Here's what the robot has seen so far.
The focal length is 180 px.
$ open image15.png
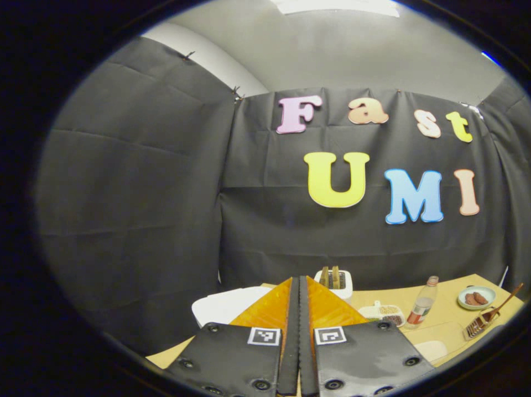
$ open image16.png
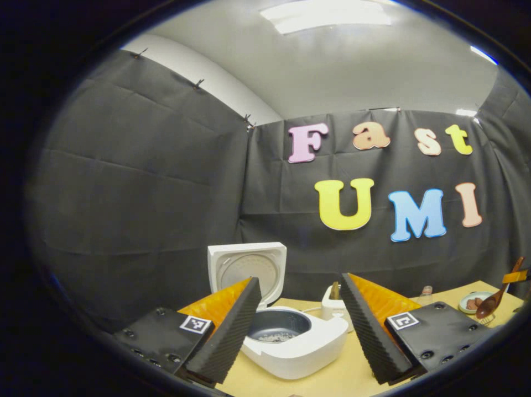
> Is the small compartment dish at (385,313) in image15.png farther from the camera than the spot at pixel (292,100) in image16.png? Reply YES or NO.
NO
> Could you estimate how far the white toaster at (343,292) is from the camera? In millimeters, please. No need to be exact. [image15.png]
420 millimeters
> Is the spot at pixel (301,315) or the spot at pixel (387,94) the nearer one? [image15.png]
The spot at pixel (301,315)
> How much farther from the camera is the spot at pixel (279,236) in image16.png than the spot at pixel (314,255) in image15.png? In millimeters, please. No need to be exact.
233 millimeters
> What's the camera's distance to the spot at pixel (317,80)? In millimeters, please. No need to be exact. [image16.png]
2008 millimeters
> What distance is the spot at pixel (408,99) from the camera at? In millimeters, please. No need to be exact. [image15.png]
695 millimeters
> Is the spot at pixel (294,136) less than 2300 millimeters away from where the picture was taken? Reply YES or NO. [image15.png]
YES
